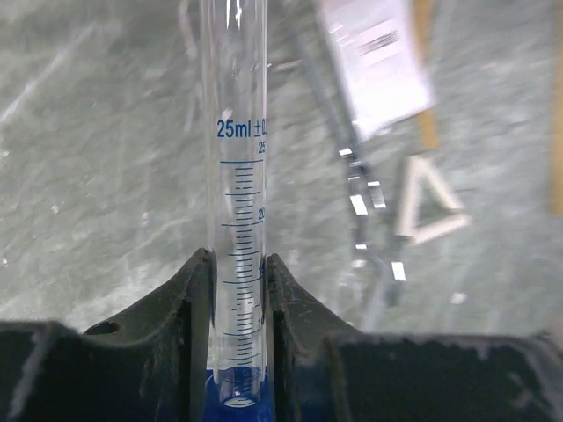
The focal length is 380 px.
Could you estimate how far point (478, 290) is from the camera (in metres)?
0.329

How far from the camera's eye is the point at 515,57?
0.292 m

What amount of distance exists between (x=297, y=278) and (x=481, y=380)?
0.231 metres

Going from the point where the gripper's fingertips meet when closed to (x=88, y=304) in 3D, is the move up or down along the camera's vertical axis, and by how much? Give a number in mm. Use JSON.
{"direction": "down", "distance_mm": 36}

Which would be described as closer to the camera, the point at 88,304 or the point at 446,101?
the point at 88,304

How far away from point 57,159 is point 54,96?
0.032m

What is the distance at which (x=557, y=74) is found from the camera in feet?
1.020

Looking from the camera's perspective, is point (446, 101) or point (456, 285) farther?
point (456, 285)

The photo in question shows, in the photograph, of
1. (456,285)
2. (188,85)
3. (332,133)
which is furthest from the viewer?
(456,285)

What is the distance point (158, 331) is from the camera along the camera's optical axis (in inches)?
2.72

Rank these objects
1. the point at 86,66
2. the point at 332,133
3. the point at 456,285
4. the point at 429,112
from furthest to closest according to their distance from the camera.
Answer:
1. the point at 456,285
2. the point at 429,112
3. the point at 332,133
4. the point at 86,66

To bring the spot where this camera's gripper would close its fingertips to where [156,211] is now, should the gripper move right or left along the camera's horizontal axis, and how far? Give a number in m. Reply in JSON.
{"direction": "left", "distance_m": 0.057}

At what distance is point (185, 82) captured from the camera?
0.208 metres

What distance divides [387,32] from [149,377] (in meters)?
0.239

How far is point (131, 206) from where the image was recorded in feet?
0.690

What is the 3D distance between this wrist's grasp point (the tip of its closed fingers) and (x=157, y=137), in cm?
10.0

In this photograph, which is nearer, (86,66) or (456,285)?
(86,66)

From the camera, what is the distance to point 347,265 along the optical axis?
0.899 feet

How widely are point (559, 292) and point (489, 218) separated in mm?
128

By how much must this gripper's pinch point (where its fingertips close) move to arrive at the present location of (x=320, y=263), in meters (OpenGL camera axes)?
(0.043, -0.018, -0.117)

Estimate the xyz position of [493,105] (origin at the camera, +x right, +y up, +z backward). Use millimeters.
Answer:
(159, 79, -294)

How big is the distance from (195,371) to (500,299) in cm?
32.3

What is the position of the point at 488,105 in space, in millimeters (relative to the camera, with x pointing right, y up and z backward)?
(154, 78, -292)

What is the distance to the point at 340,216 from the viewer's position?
264 mm

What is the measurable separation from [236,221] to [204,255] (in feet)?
0.065

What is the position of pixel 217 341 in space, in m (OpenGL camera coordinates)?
(-0.022, -0.044, -0.126)

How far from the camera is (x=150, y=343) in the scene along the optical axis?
61mm
